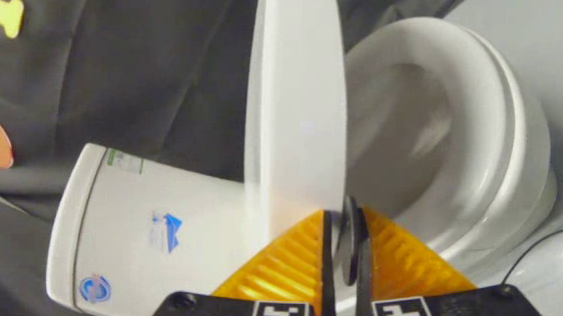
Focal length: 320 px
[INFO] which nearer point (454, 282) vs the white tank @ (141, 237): Point (454, 282)
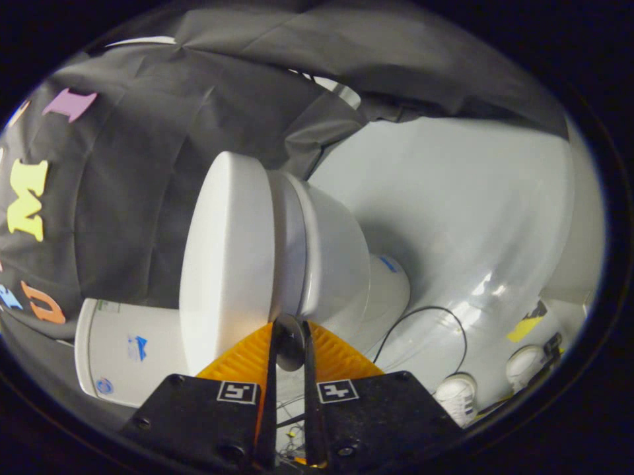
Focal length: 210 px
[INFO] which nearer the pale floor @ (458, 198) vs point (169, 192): The pale floor @ (458, 198)
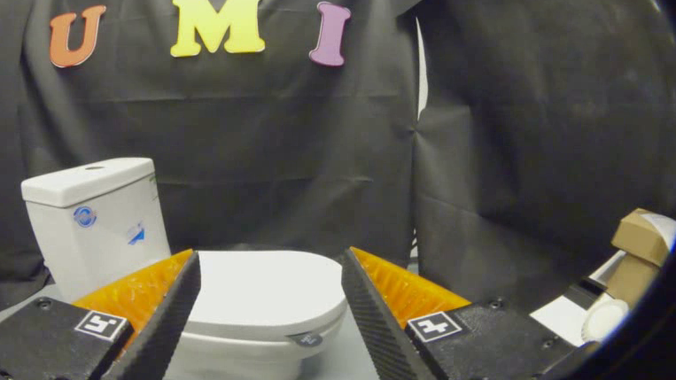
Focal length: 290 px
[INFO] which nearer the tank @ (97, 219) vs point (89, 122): The tank @ (97, 219)
